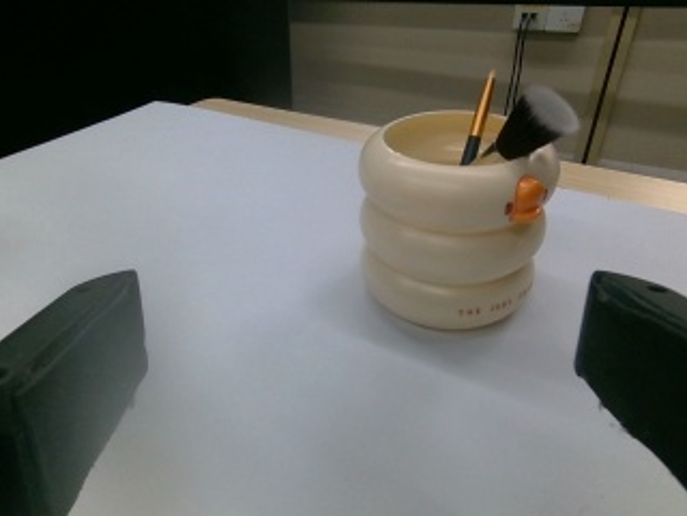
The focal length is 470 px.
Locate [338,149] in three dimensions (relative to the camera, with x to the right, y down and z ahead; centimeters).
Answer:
(-0.6, -11.4, 49.0)

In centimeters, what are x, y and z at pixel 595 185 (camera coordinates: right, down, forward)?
(23.6, -6.8, 44.8)

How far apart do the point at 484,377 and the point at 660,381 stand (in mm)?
175

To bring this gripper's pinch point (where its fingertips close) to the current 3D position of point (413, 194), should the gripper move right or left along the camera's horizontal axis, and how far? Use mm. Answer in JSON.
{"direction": "right", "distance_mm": 30}

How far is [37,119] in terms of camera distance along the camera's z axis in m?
0.81

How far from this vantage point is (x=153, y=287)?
1.025 feet

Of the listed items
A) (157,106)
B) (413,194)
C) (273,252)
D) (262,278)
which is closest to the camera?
(413,194)

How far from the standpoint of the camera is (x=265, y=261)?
33.1cm

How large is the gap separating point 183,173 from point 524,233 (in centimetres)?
34.2

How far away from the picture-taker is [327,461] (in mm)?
207

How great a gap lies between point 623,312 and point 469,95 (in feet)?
5.12

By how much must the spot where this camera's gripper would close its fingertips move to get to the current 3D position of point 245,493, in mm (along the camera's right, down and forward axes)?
(-44, 94, 83)

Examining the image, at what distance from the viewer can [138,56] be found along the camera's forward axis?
0.95m

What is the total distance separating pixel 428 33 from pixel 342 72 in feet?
1.16

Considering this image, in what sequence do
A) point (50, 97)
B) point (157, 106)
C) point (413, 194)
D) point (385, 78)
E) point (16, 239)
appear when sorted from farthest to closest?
point (385, 78) > point (50, 97) > point (157, 106) > point (16, 239) > point (413, 194)

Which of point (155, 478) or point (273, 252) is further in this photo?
point (273, 252)

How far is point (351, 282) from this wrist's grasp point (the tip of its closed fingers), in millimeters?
196

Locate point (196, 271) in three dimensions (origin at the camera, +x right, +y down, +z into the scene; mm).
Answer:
(-104, 10, 324)

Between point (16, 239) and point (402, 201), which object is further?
point (16, 239)

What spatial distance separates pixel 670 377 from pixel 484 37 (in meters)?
1.53

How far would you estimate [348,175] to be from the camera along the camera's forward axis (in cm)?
43.9

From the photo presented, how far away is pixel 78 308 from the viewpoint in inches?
2.89

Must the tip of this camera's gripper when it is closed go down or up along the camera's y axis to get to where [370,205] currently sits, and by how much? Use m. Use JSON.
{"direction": "up", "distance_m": 0.035}

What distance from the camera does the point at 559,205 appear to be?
380mm

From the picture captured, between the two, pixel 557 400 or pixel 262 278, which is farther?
pixel 262 278

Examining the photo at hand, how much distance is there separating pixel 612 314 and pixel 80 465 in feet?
0.29

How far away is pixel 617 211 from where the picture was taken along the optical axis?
1.206 ft
